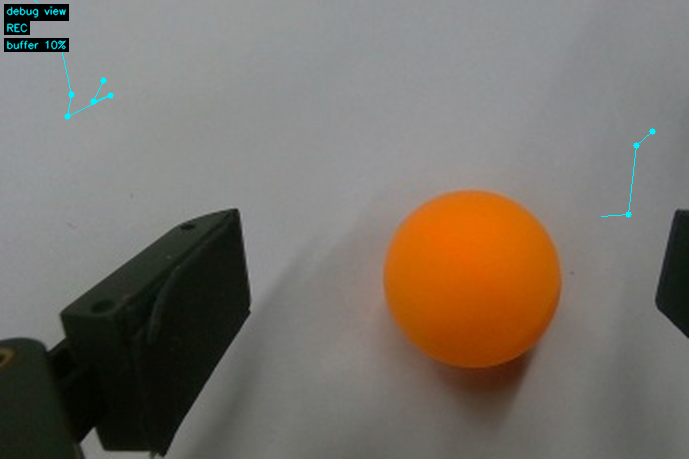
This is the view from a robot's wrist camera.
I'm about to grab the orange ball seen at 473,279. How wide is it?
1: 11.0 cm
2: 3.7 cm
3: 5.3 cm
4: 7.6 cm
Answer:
2
